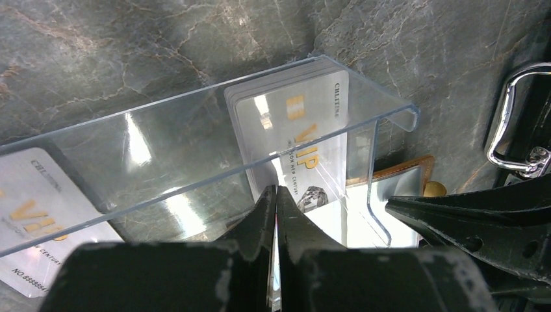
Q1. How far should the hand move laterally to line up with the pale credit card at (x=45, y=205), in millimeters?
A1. 107 millimeters left

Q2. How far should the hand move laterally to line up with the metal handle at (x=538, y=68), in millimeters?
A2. 177 millimeters right

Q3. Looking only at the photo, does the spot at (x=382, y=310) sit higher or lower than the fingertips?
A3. lower

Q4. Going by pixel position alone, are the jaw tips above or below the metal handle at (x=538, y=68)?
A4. below

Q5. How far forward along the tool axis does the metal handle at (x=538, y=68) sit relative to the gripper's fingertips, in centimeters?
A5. 8.4 centimeters

